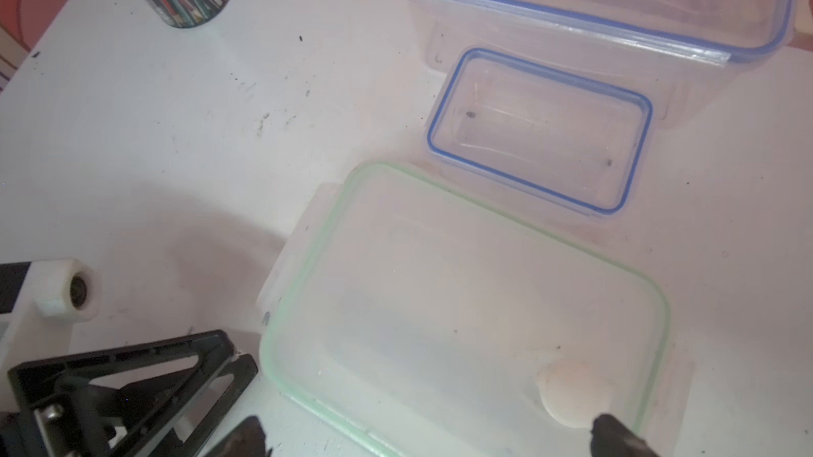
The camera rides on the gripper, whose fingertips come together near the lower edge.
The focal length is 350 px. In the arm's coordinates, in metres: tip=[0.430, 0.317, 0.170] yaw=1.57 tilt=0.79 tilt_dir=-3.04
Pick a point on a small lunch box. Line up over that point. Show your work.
Small lunch box: at (536, 134)
Spot straight below the gripper: (451, 394)
Gap right in the image: about 0.072 m
Gap up in the image: about 0.185 m
Image right, in the arm's axes = (cos(yaw), sin(yaw)) = (cos(1.57), sin(1.57)) = (0.001, 1.000)
Image up, in the arm's axes = (-sin(yaw), cos(yaw)) = (-1.000, 0.001)
Move = gap right * image right + gap up * image up = 0.072 * (0.001, 1.000) + 0.185 * (-1.000, 0.001) = (-0.185, 0.072) m
Target = tip + move = (0.430, 0.317) + (-0.185, 0.072) = (0.245, 0.389) m
Length of the move = sqrt((-0.185)^2 + 0.072^2) = 0.199 m
Lined up before moving (within 0.02 m)? 0.199 >= 0.02, so no
